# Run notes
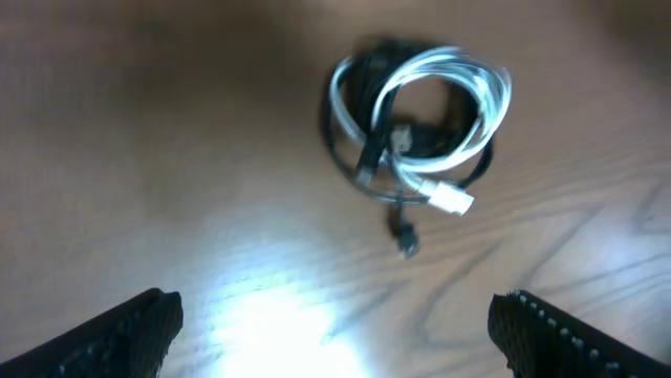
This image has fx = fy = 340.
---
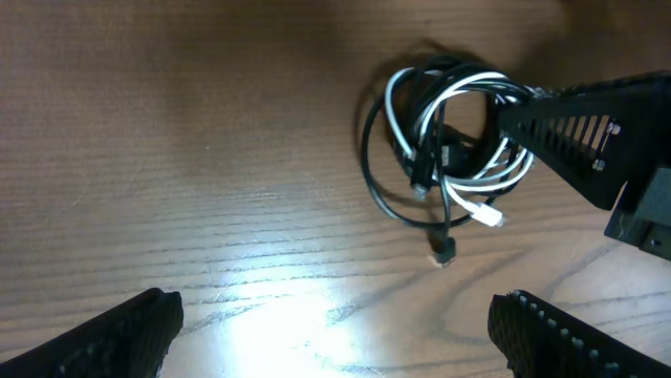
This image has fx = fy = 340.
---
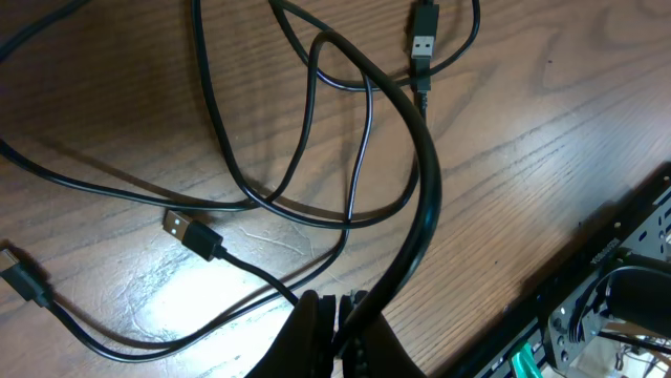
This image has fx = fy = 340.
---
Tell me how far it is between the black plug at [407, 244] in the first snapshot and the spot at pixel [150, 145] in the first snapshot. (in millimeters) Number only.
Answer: 163
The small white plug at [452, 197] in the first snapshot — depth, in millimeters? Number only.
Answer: 194
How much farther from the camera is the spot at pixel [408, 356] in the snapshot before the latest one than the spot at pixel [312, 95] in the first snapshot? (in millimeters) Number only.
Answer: 37
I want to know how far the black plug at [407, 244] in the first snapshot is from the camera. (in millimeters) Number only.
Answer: 221
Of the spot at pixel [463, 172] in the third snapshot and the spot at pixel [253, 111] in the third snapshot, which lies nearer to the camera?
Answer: spot at pixel [253, 111] in the third snapshot
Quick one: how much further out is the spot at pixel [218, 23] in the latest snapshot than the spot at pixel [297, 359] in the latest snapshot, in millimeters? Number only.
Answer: 104
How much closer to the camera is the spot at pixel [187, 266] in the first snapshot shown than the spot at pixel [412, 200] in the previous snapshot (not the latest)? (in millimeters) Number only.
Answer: 35
